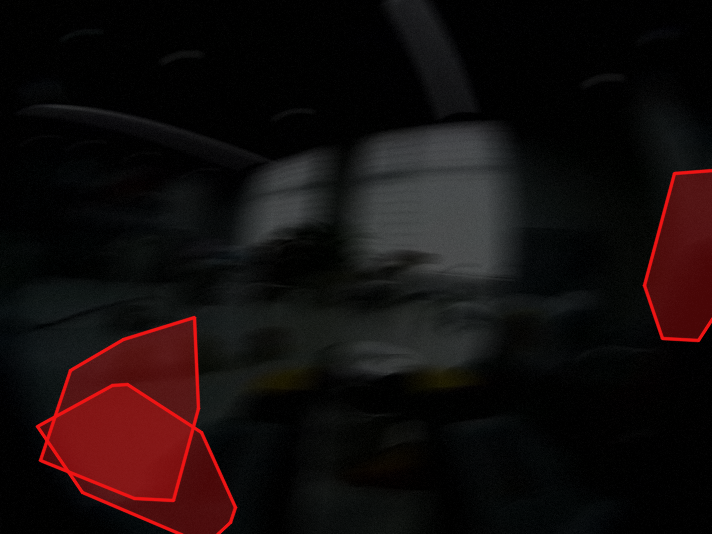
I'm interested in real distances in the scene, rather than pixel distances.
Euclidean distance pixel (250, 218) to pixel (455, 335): 418 cm
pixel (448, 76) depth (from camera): 137 cm
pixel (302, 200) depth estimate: 332 cm
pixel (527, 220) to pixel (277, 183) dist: 370 cm
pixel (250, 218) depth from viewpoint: 391 cm
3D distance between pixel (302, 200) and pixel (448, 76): 261 cm
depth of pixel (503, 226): 195 cm
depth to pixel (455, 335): 61 cm
